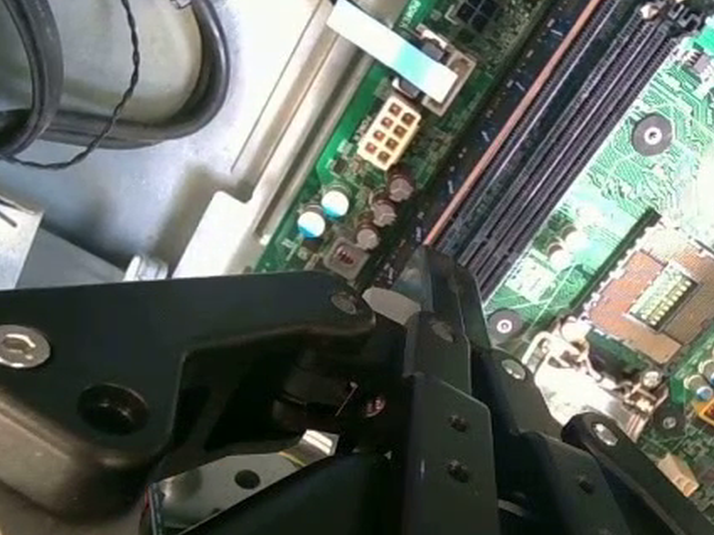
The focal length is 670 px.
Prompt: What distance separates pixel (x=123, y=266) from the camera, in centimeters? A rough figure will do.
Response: 23 cm.

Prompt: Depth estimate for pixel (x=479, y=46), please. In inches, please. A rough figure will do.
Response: Approximately 7 in.

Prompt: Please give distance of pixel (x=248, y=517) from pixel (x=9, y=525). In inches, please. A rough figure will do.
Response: I get 1 in.

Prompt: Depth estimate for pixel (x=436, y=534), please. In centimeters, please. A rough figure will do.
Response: I'd estimate 7 cm.

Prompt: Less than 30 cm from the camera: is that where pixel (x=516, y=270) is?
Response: yes

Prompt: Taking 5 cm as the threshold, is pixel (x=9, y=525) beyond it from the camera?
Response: yes

